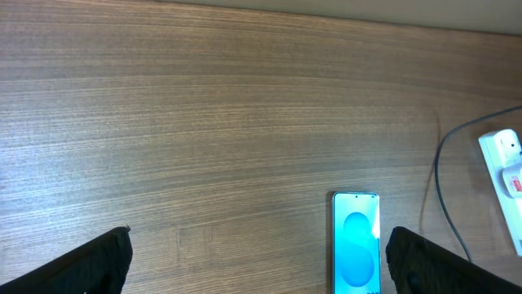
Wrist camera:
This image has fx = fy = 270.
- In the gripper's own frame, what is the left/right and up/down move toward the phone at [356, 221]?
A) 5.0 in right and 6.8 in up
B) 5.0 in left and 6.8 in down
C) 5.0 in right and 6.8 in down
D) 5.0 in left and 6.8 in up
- C) 5.0 in right and 6.8 in down
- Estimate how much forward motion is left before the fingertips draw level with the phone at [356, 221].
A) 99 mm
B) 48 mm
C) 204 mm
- C) 204 mm
